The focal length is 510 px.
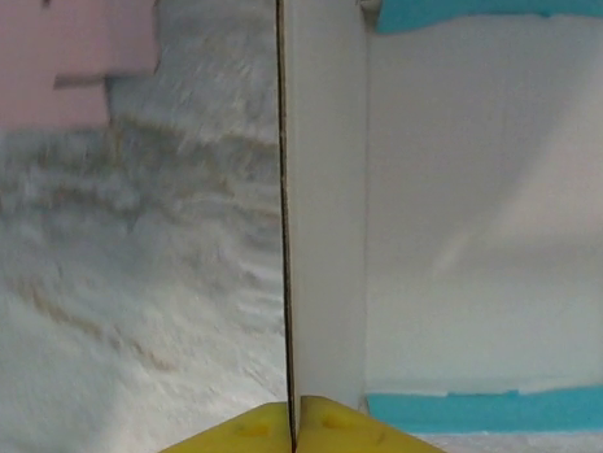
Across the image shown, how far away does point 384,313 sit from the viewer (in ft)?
0.889

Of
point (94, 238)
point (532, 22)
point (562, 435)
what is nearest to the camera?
point (532, 22)

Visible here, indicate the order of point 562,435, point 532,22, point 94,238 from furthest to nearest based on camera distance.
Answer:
point 94,238 > point 562,435 > point 532,22

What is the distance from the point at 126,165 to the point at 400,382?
0.657ft

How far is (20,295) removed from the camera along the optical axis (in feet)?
1.053

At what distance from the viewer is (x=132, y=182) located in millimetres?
299

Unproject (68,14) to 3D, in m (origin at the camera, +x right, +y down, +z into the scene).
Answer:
(-0.129, -0.117, 0.277)

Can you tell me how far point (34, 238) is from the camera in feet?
1.031

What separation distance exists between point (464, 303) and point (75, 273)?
0.232 metres

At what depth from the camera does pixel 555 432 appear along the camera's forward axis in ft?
0.904

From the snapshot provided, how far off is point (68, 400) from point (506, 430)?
267 mm

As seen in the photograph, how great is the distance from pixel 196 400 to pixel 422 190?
184mm

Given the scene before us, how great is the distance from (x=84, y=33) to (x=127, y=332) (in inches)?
6.96

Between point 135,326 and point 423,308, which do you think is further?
point 135,326

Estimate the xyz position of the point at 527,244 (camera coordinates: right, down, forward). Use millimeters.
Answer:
(115, 9, 260)

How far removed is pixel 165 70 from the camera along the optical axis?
0.289m

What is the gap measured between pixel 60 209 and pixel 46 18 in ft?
0.362

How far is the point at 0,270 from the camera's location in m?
0.321

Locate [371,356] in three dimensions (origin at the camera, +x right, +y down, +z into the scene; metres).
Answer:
(0.038, 0.070, 0.273)

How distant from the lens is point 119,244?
1.002ft

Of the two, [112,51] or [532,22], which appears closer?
[532,22]

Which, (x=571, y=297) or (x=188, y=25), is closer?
(x=571, y=297)

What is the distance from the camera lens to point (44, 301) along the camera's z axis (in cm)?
31.8
